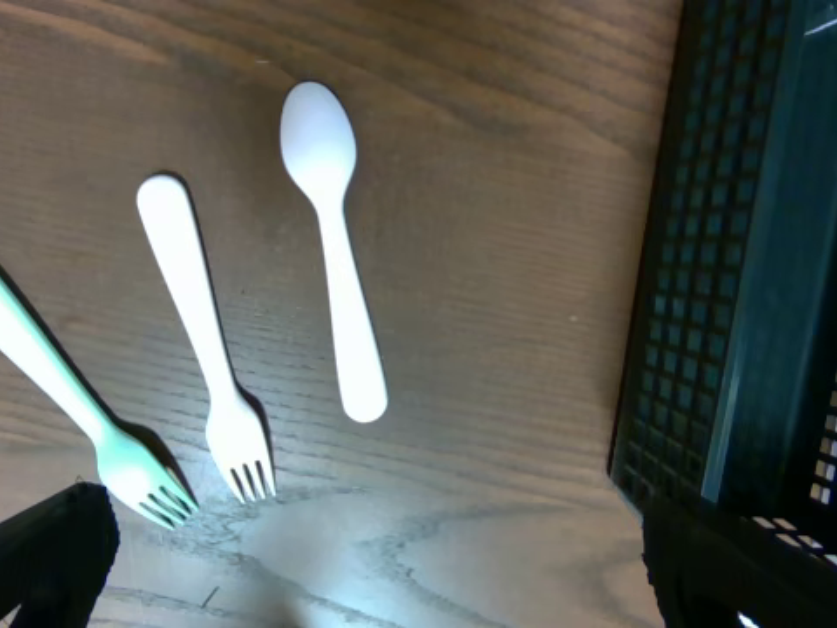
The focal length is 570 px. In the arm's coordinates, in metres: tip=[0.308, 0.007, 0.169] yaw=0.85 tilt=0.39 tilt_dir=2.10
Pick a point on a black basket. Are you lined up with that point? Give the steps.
Black basket: pixel (771, 403)
Spot straight below the gripper: (320, 351)
Gap right in the picture ~ 0.241 m
Gap up in the picture ~ -0.028 m
Picture right, in the arm's axes = (cos(yaw), sin(yaw)) = (cos(0.85), sin(0.85)) = (0.660, 0.751)
Picture up, in the arm's axes = (-sin(yaw), cos(yaw)) = (-0.751, 0.660)
Move = gap right * picture right + gap up * picture up = 0.241 * (0.660, 0.751) + (-0.028) * (-0.751, 0.660) = (0.180, 0.163) m
New position = tip + move = (0.308, 0.007) + (0.180, 0.163) = (0.488, 0.170) m
Distance to move = sqrt(0.180**2 + 0.163**2) = 0.243 m
Lined up (within 0.02 m)? 0.243 >= 0.02, so no
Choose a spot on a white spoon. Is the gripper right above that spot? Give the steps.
White spoon: pixel (318, 136)
Spot straight below the gripper: (320, 351)
Gap right in the picture ~ -0.001 m
Gap up in the picture ~ 0.100 m
Picture right, in the arm's axes = (cos(yaw), sin(yaw)) = (cos(0.85), sin(0.85)) = (0.660, 0.751)
Picture up, in the arm's axes = (-sin(yaw), cos(yaw)) = (-0.751, 0.660)
Move = gap right * picture right + gap up * picture up = -0.001 * (0.660, 0.751) + 0.100 * (-0.751, 0.660) = (-0.076, 0.065) m
New position = tip + move = (0.308, 0.007) + (-0.076, 0.065) = (0.232, 0.072) m
Distance to move = sqrt((-0.076)**2 + 0.065**2) = 0.100 m
Lined up (within 0.02 m)? 0.100 >= 0.02, so no
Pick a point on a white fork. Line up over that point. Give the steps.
White fork: pixel (236, 435)
Spot straight below the gripper: (320, 351)
Gap right in the picture ~ -0.040 m
Gap up in the picture ~ -0.039 m
Picture right, in the arm's axes = (cos(yaw), sin(yaw)) = (cos(0.85), sin(0.85)) = (0.660, 0.751)
Picture up, in the arm's axes = (-sin(yaw), cos(yaw)) = (-0.751, 0.660)
Move = gap right * picture right + gap up * picture up = -0.040 * (0.660, 0.751) + (-0.039) * (-0.751, 0.660) = (0.003, -0.056) m
New position = tip + move = (0.308, 0.007) + (0.003, -0.056) = (0.311, -0.049) m
Distance to move = sqrt(0.003**2 + (-0.056)**2) = 0.056 m
Already lined up (within 0.02 m)? 0.056 >= 0.02, so no
